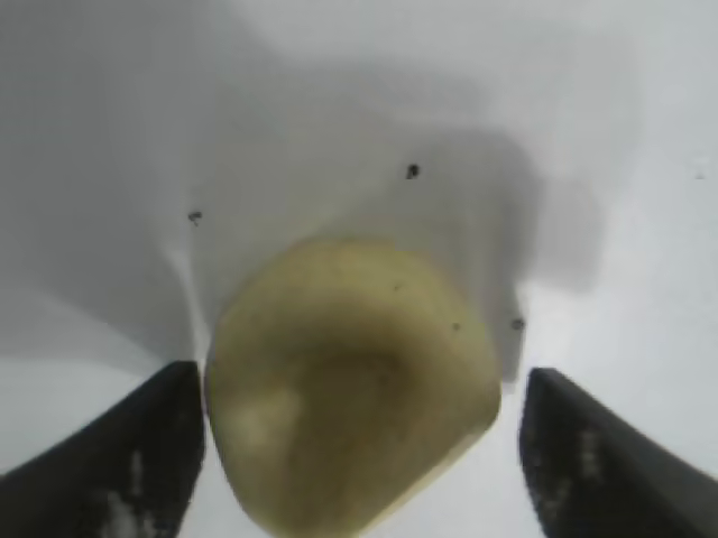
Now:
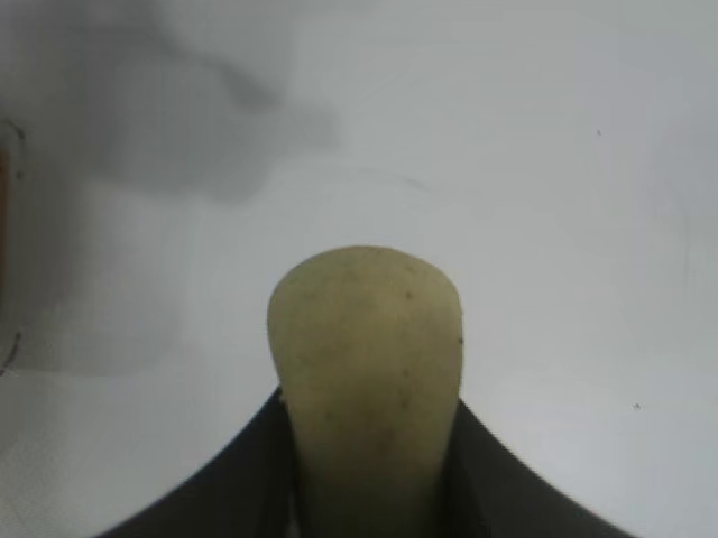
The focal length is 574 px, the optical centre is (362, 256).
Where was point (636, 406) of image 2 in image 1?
out of view
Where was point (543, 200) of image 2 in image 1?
out of view
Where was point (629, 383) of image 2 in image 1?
out of view
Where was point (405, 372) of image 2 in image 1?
moved
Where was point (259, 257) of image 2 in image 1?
out of view
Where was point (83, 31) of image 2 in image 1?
out of view
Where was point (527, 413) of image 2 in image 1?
[683, 395]
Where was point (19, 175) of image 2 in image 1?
out of view
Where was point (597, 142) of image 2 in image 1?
out of view
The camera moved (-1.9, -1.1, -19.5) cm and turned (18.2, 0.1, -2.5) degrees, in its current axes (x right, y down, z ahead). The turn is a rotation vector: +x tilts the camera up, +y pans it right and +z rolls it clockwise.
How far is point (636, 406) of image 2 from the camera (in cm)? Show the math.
Same point in image 1: out of view, so can't triangulate
Depth by eye ≈ 30.7 cm
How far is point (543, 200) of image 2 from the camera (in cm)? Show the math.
Same point in image 1: out of view, so can't triangulate
Depth by eye ≈ 31.1 cm
